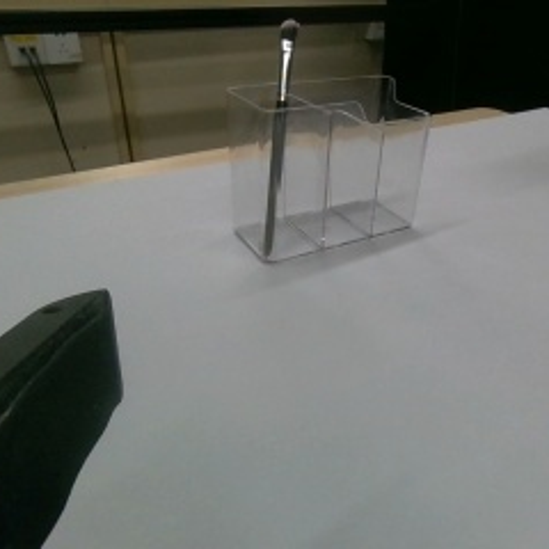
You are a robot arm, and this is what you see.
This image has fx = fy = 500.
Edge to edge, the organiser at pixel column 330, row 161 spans thirteen centimetres.
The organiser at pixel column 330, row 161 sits thirty-one centimetres from the camera.
